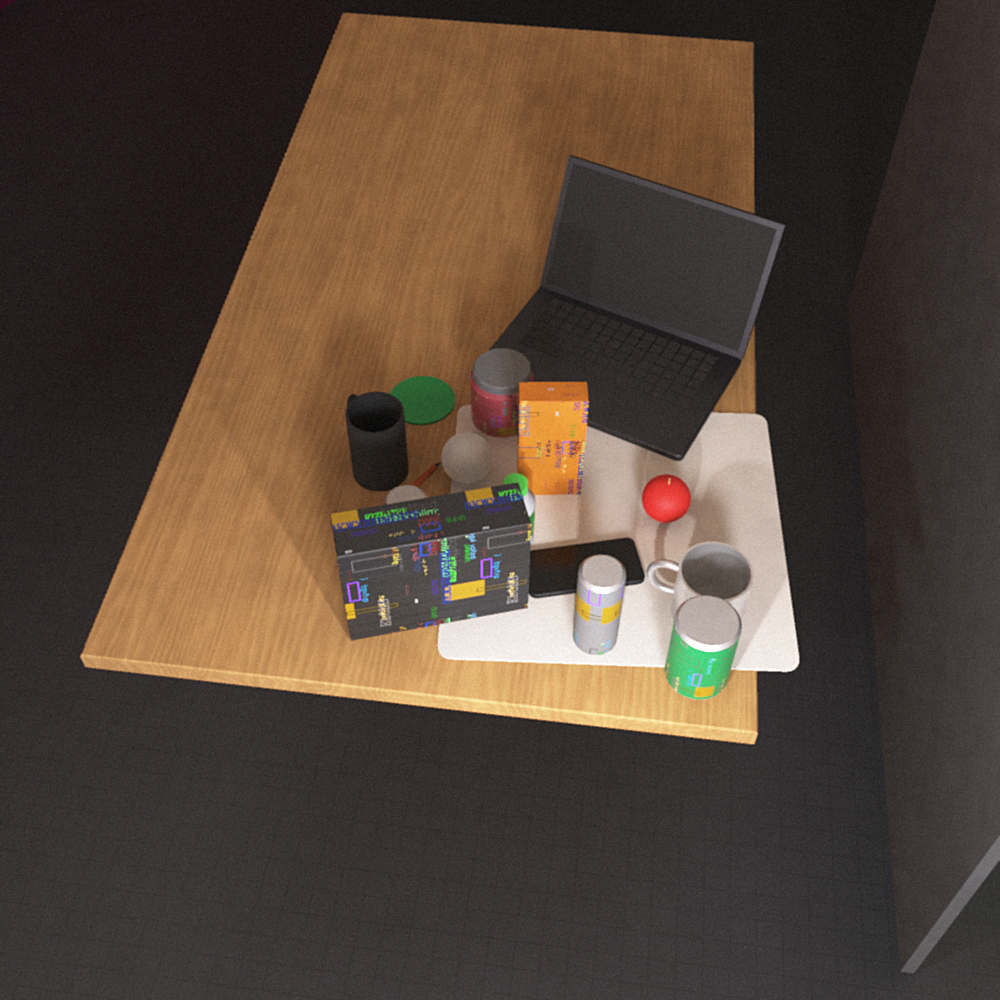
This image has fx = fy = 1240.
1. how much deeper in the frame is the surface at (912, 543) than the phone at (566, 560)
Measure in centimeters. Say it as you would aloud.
forty-nine centimetres
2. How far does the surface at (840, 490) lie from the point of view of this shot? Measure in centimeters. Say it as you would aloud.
two hundred forty-five centimetres
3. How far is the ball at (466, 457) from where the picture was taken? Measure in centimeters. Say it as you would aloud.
one hundred fifty-eight centimetres
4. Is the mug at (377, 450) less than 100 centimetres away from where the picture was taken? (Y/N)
N
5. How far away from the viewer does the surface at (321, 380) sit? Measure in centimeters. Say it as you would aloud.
one hundred seventy-five centimetres
